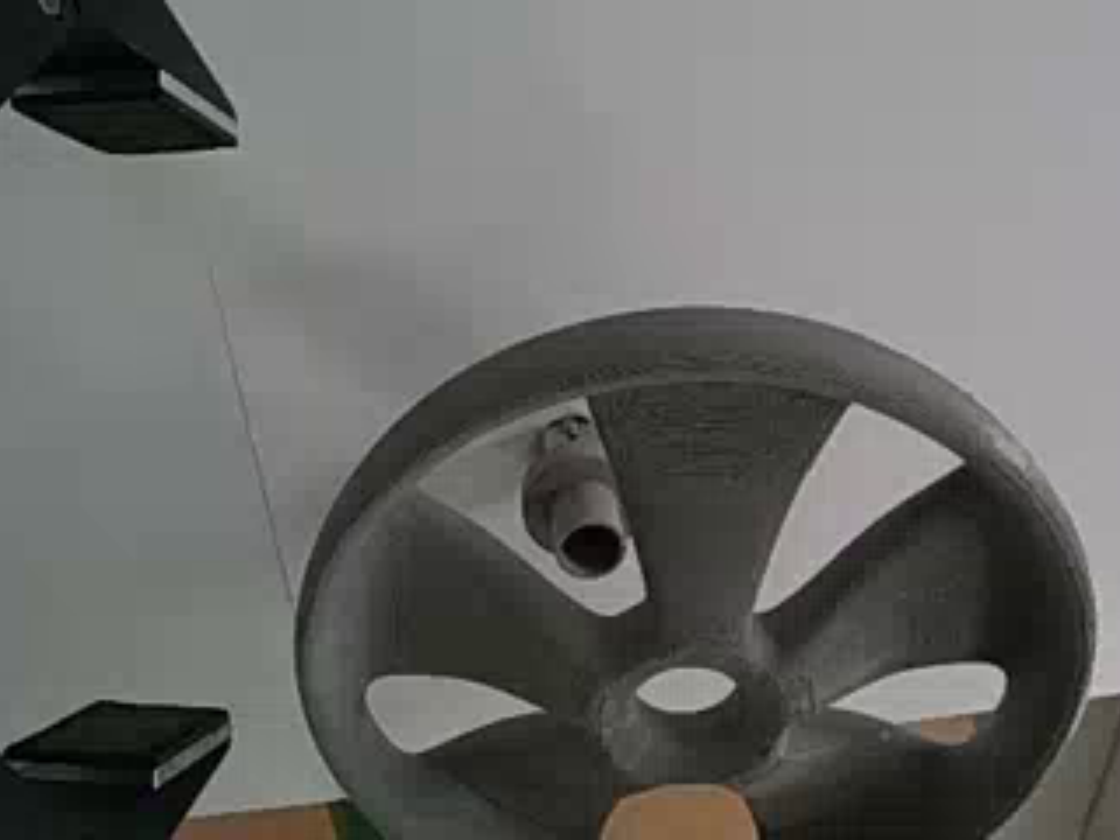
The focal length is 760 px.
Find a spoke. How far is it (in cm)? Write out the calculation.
Position in the image: (530, 761)
Edge pixels: (463, 735), (614, 802)
Size in the image = sqrt((614 - 463)**2 + (802 - 735)**2) = 165 px
Physical size ~ 7.1 cm
Depth = focal length * physical size / size in the image = 760 * 7.1 / 165 = 32.7 cm
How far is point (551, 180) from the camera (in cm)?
41.9
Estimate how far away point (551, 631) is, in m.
0.280
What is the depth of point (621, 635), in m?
0.277
